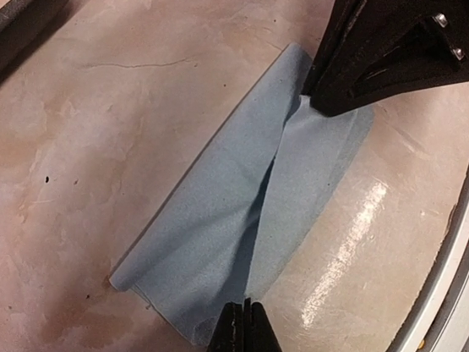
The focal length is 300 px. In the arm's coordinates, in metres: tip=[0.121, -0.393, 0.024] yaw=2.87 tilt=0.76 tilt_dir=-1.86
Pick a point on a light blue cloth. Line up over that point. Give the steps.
Light blue cloth: pixel (218, 244)
Spot straight below the gripper: (242, 306)
Gap right in the image ≈ -0.009 m
Gap up in the image ≈ 0.025 m
Image right, in the arm's axes = (cos(yaw), sin(yaw)) = (cos(2.87), sin(2.87)) = (-0.963, 0.268)
Image up, in the arm's axes = (-sin(yaw), cos(yaw)) = (-0.268, -0.963)
Move = gap right · image right + gap up · image up = -0.009 · (-0.963, 0.268) + 0.025 · (-0.268, -0.963) = (0.002, -0.026) m
Goal = tip + move = (0.121, -0.393) + (0.002, -0.026) = (0.123, -0.419) m
Distance to move = √(0.002² + (-0.026)²) = 0.026 m
Lined up to begin with (within 0.02 m)? 0.026 ≥ 0.02, so no
